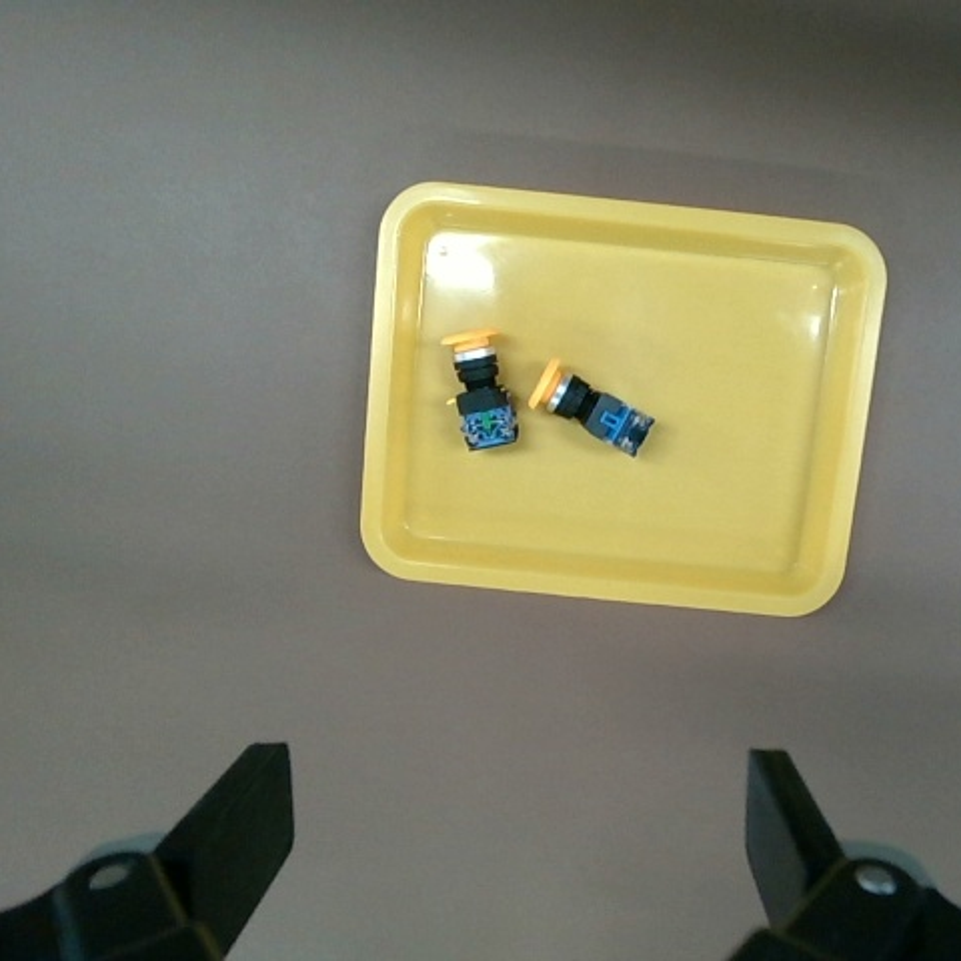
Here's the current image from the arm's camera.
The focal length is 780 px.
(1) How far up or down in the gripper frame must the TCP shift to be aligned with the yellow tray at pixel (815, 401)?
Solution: Up by 73mm
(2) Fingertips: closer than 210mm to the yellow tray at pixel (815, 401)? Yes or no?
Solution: No
